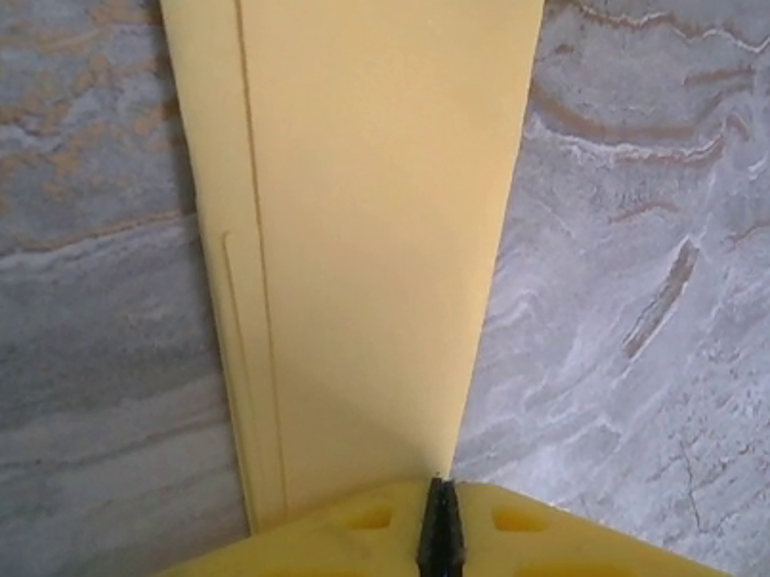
**To center the paper near (363,165) on the gripper's axis, what sideways and vertical motion is required in inches? Leave out the unit. Use signs: + is right and down.**
(-0.3, -1.7)

**What's the approach-axis offset to the paper near (363,165) from the fingertips in inches? Leave out the unit.**
0.4

